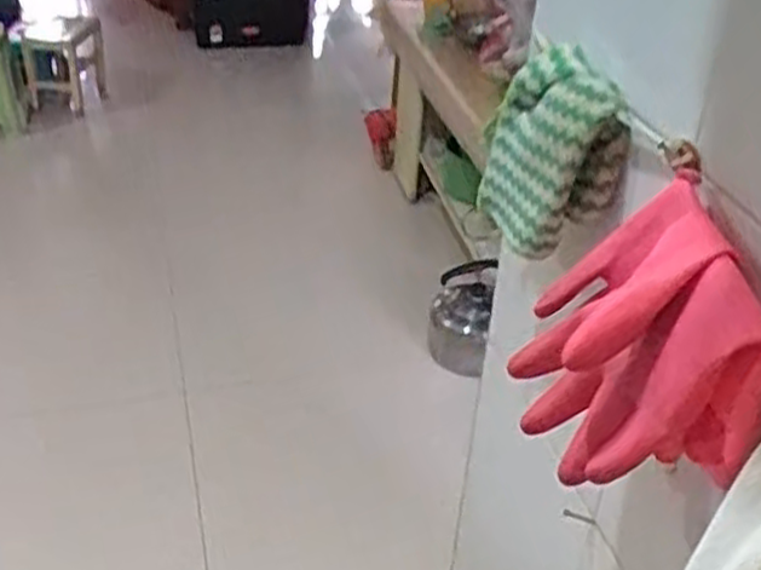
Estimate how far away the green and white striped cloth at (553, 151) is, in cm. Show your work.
Edges: (547, 44), (547, 255)
True size ~ 16.0 cm
Size in pixels = 255 - 44 = 211 px
Focal length ~ 910 px
Depth = focal length * true size / size in pixels = 910 * 16.0 / 211 = 69.0 cm
